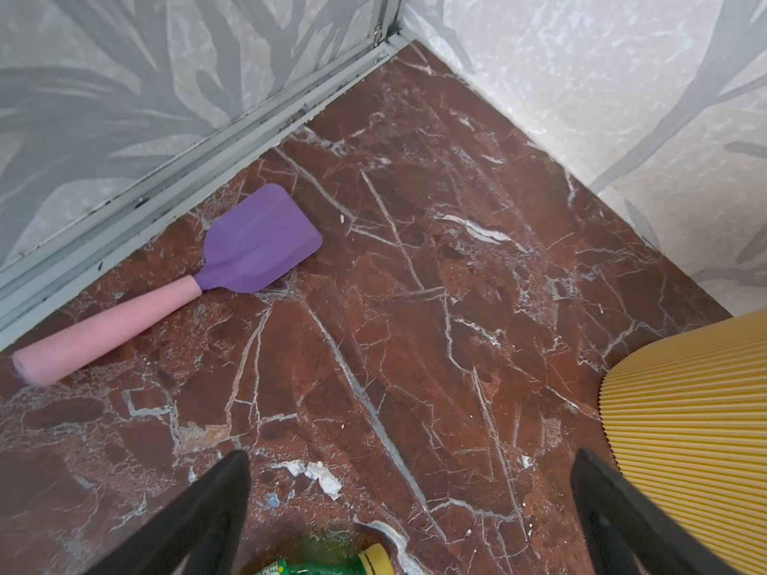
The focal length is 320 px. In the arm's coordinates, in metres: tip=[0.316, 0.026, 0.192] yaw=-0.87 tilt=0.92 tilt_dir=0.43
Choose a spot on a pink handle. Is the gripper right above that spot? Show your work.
Pink handle: at (63, 352)
Where the gripper would land: (328, 449)
Gap right in the picture ≈ -0.169 m
Gap up in the picture ≈ 0.057 m
Picture right, in the arm's axes = (cos(yaw), sin(yaw)) = (cos(-0.87), sin(-0.87)) = (0.645, -0.764)
Picture up, in the arm's axes = (-sin(yaw), cos(yaw)) = (0.764, 0.645)
Move = gap right * picture right + gap up * picture up = -0.169 * (0.645, -0.764) + 0.057 * (0.764, 0.645) = (-0.065, 0.166) m
Goal = tip + move = (0.316, 0.026) + (-0.065, 0.166) = (0.251, 0.192) m
Distance to move = sqrt((-0.065)^2 + 0.166^2) = 0.178 m
Lined up (within 0.02 m)? 0.178 >= 0.02, so no
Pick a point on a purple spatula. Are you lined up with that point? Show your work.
Purple spatula: at (262, 236)
Where the gripper would land: (328, 449)
Gap right in the picture ≈ -0.071 m
Gap up in the picture ≈ 0.155 m
Picture right, in the arm's axes = (cos(yaw), sin(yaw)) = (cos(-0.87), sin(-0.87)) = (0.645, -0.764)
Picture up, in the arm's axes = (-sin(yaw), cos(yaw)) = (0.764, 0.645)
Move = gap right * picture right + gap up * picture up = -0.071 * (0.645, -0.764) + 0.155 * (0.764, 0.645) = (0.073, 0.154) m
Goal = tip + move = (0.316, 0.026) + (0.073, 0.154) = (0.389, 0.180) m
Distance to move = sqrt(0.073^2 + 0.154^2) = 0.170 m
Lined up (within 0.02 m)? 0.170 >= 0.02, so no
